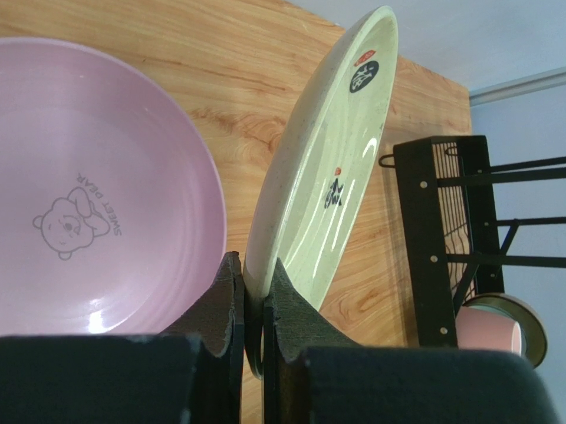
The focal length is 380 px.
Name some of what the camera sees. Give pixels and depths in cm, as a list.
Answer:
- pink plate [25, 212]: 19.5 cm
- cream plate [326, 168]: 17.7 cm

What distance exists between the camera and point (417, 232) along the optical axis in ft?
1.67

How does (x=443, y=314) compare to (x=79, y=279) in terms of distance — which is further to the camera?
(x=443, y=314)

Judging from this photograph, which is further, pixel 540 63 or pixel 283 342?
pixel 540 63

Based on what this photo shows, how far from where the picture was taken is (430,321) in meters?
0.51

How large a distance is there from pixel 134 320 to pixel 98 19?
19.8 centimetres

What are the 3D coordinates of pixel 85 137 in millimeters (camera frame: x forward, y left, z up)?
(224, 120, 45)

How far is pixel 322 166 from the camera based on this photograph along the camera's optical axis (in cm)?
17.4

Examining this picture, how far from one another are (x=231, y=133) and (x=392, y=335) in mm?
361

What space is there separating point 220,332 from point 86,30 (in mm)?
243

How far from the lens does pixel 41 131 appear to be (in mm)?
205

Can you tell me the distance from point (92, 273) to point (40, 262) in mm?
30

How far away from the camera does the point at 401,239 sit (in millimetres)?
566

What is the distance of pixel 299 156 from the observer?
99 millimetres

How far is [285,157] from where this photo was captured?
100 millimetres

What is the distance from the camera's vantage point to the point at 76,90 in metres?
0.21

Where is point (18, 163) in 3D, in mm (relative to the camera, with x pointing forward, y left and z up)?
(195, 142, 26)

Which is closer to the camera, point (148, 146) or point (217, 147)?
point (148, 146)
